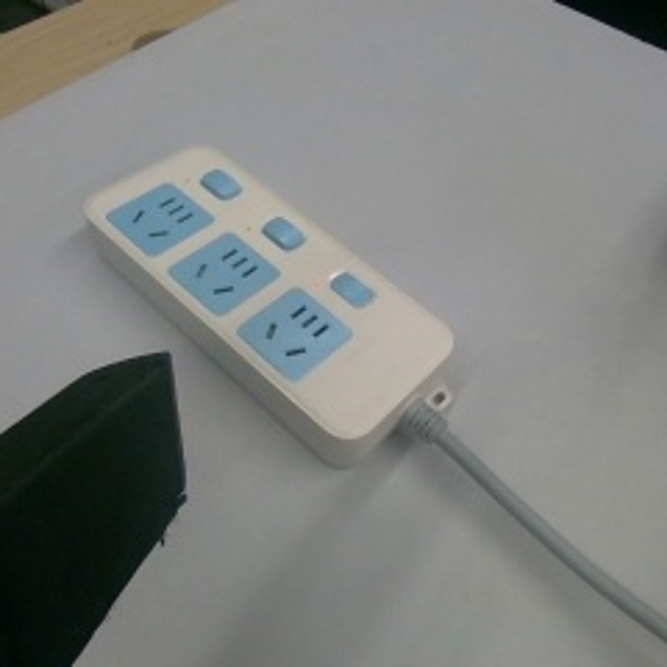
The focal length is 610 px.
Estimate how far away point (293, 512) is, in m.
0.231
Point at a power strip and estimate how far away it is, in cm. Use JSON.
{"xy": [309, 326], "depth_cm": 24.4}
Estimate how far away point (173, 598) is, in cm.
20.7
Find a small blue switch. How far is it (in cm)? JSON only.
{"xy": [351, 287], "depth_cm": 25.9}
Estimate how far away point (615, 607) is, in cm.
23.1
